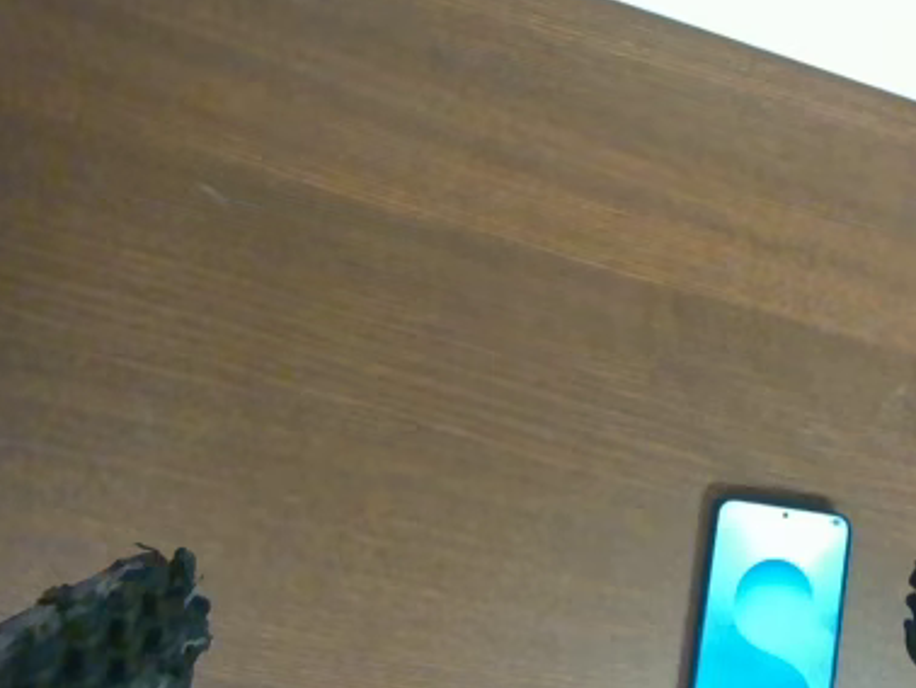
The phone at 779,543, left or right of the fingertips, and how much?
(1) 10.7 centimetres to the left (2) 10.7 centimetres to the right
(2) 10.7 centimetres to the right
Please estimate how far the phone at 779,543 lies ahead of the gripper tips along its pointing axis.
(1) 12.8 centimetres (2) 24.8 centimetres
(2) 24.8 centimetres
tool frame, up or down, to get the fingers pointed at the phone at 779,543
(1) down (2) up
(1) down
